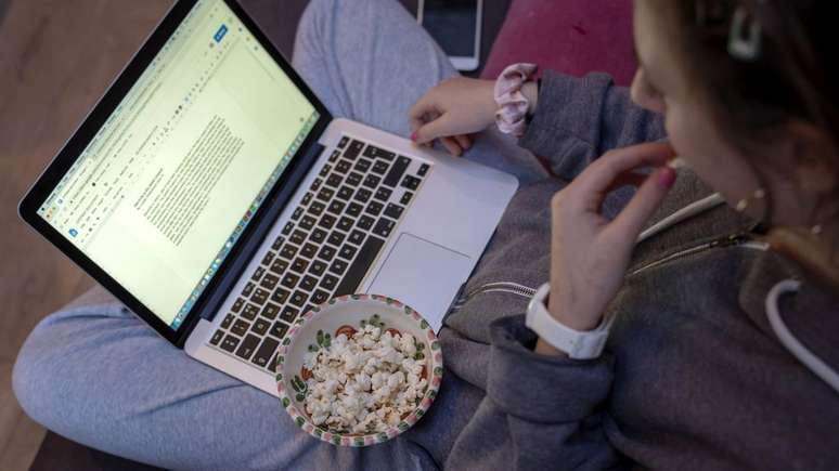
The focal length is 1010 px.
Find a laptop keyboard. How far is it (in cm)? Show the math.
Position in the image: (320, 247)
Edges: (233, 353), (396, 154)
Apparent size = √((396 - 233)² + (353 - 154)²) = 257 px
True size ≈ 26.1 cm
Depth = focal length · true size / apparent size = 1010 · 26.1 / 257 = 102.6 cm
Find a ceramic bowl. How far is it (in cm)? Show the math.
Position in the image: (324, 331)
Edges: (276, 383), (433, 331)
Apparent size = √((433 - 276)² + (383 - 331)²) = 165 px
True size ≈ 14.8 cm
Depth = focal length · true size / apparent size = 1010 · 14.8 / 165 = 90.6 cm
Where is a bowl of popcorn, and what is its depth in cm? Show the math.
Position in the image: (359, 370)
Edges: (279, 392), (439, 349)
Apparent size = √((439 - 279)² + (392 - 349)²) = 166 px
True size ≈ 14.9 cm
Depth = focal length · true size / apparent size = 1010 · 14.9 / 166 = 90.7 cm
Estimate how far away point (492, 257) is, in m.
1.012
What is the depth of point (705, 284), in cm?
81.3
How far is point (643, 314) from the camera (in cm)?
83.8
